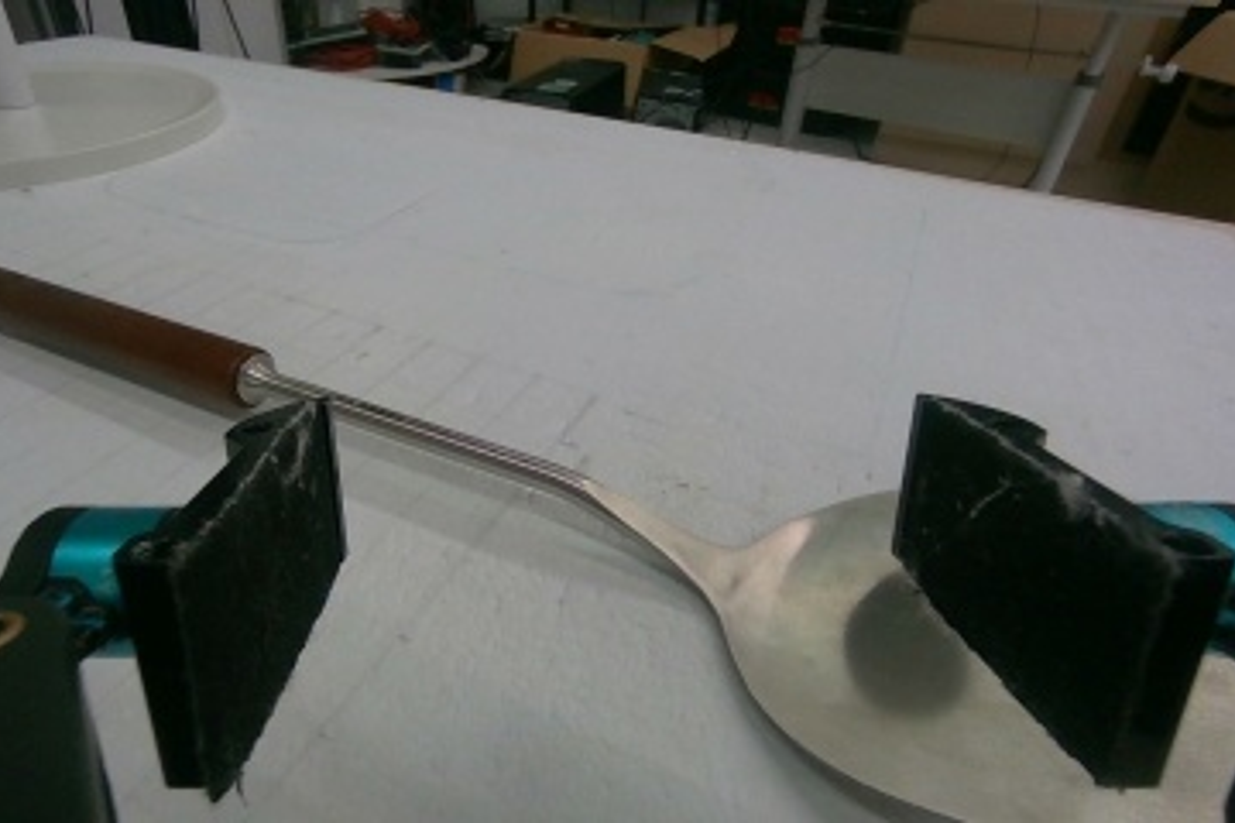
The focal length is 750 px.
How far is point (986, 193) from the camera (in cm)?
36.1
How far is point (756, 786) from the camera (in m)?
0.13
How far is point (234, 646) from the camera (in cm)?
7.0
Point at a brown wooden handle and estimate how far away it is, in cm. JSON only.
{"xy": [176, 358], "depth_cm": 20.2}
